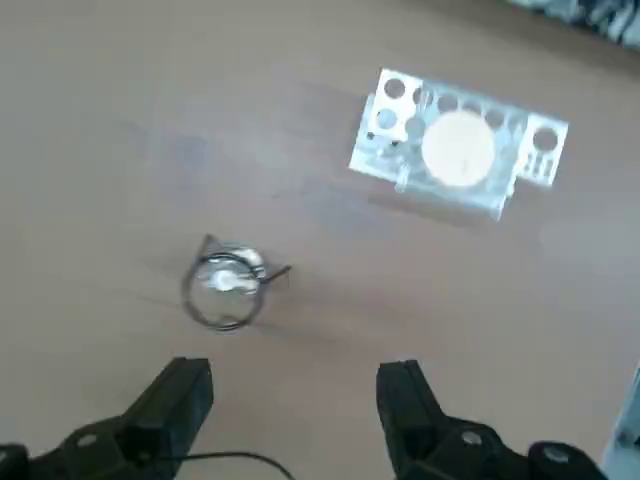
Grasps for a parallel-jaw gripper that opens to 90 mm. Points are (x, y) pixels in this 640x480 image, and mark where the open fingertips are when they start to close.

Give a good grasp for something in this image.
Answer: [[229, 241], [234, 295]]

